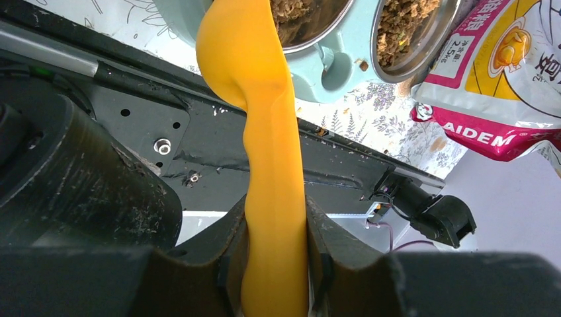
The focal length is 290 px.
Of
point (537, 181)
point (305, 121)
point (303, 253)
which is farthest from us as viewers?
point (537, 181)

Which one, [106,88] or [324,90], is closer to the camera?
[106,88]

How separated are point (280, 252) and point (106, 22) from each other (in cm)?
18.2

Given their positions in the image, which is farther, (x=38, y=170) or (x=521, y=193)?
(x=521, y=193)

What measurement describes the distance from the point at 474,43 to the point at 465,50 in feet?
0.038

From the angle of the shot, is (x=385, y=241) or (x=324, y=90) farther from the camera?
(x=385, y=241)

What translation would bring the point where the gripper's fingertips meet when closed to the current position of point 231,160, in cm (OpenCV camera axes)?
(-5.1, -2.0, 15.1)

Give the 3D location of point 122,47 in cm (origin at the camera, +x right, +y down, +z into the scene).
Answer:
(-10.9, -7.8, 19.3)

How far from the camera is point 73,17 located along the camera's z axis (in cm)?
16.8

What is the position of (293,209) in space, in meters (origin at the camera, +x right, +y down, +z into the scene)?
(0.004, 0.018, 0.105)

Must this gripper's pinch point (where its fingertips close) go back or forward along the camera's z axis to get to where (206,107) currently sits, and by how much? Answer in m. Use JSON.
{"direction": "forward", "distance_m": 0.103}

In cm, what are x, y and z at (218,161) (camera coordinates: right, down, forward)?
(-6.5, 0.0, 29.1)

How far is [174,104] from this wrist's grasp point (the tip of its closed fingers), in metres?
0.136

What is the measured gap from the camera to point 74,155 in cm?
8.9

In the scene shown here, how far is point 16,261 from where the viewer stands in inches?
1.29

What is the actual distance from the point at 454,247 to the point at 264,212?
52.6 centimetres

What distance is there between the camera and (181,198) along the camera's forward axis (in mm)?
290

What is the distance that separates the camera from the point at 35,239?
8.6cm

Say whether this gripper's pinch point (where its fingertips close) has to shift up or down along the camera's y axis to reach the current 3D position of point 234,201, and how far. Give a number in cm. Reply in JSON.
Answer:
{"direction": "down", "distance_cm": 2.9}

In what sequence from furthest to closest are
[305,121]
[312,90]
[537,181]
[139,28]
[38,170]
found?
[537,181], [305,121], [312,90], [139,28], [38,170]

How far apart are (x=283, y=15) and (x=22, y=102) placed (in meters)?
0.169

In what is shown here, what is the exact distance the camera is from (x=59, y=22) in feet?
0.550

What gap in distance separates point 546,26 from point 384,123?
20.6cm

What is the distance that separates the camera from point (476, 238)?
0.766 meters

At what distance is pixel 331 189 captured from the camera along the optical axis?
1.503ft

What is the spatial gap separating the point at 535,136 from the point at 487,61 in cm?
10.9

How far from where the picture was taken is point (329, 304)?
6.0cm
